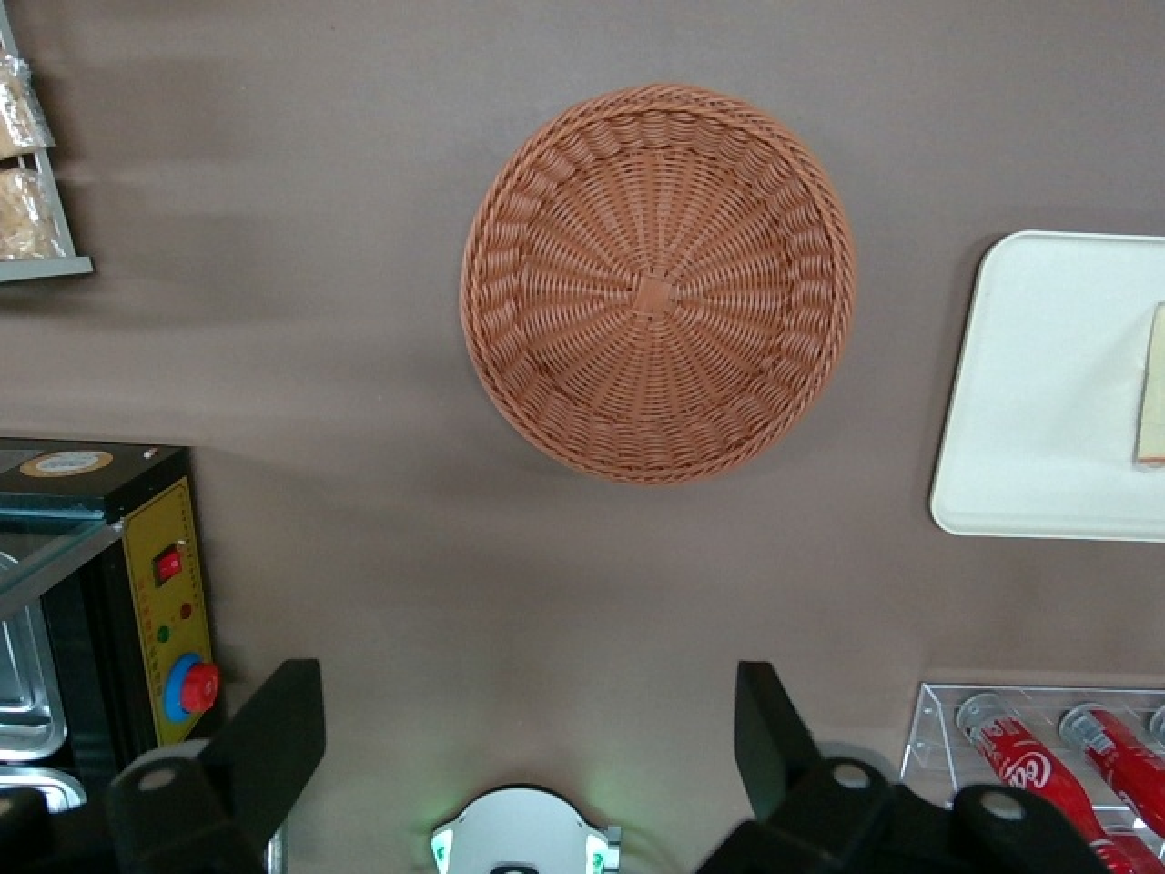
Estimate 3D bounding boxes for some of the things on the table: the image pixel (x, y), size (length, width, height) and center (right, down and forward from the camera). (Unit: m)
- round wicker basket: [658, 284]; [0.285, 0.284, 0.059]; [0.058, -0.108, 0.553] m

